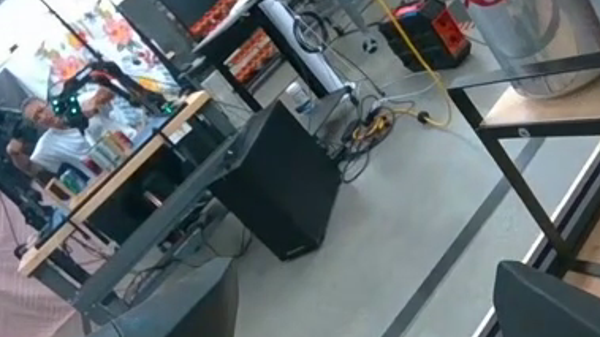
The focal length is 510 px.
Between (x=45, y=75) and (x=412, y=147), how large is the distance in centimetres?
311.2

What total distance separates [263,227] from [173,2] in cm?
139.4

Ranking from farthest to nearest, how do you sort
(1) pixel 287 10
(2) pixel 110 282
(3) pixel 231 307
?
(1) pixel 287 10
(2) pixel 110 282
(3) pixel 231 307

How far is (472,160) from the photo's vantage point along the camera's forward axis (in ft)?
6.934

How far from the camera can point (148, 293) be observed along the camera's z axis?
2894mm

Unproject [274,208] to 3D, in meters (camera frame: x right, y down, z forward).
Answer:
(-0.112, 0.180, 2.307)

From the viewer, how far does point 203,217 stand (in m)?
3.199

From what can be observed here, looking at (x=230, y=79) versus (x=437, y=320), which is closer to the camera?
(x=437, y=320)

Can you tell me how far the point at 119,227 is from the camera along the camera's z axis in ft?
9.759

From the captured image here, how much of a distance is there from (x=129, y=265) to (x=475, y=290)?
176.7 centimetres

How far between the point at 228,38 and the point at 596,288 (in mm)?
3065

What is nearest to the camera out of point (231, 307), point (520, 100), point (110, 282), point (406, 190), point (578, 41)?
point (231, 307)

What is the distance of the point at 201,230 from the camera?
10.318 feet

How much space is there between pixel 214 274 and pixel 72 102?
326.7cm

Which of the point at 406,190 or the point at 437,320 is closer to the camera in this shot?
the point at 437,320

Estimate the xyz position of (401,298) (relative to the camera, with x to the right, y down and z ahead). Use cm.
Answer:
(35.9, 46.0, 178.4)

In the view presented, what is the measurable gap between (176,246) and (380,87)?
1649 mm

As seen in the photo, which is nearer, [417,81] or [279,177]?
[279,177]

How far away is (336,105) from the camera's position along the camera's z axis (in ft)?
11.125

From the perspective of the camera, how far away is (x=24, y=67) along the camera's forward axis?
4107 millimetres

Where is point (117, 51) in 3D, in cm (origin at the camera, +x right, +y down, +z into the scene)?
(-155.6, -99.8, 449.6)

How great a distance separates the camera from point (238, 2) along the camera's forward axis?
10.341 feet

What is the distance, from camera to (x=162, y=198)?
2920mm
